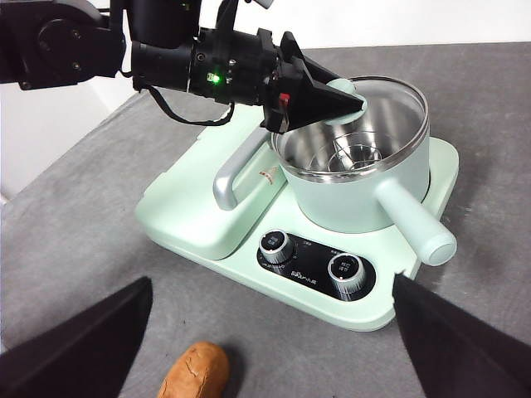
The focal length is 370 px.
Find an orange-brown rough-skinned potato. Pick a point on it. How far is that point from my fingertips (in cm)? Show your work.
Where the fingertips would meet: pixel (275, 287), depth ≈ 12.3 cm
Orange-brown rough-skinned potato: pixel (197, 375), depth ≈ 35.4 cm
Forward = object depth - fingertip depth = 35.4 - 12.3 = 23.1 cm
Right of the fingertips ≈ -7.1 cm
Down from the fingertips ≈ 13.8 cm
Straight-line distance = sqrt(forward^2 + right^2 + down^2) = sqrt(23.1^2 + (-7.1)^2 + 13.8^2) = 27.8 cm
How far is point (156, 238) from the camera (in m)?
0.492
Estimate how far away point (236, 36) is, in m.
0.306
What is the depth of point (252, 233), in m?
0.442
